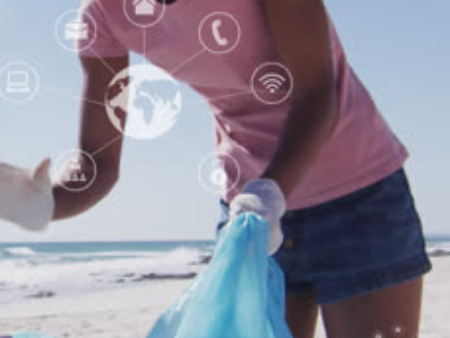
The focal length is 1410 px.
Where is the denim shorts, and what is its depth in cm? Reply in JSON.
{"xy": [352, 242], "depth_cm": 194.6}
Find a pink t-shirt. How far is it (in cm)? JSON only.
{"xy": [240, 44], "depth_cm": 193.3}
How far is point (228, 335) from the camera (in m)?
1.631
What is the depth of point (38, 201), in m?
1.838
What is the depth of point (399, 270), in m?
1.928
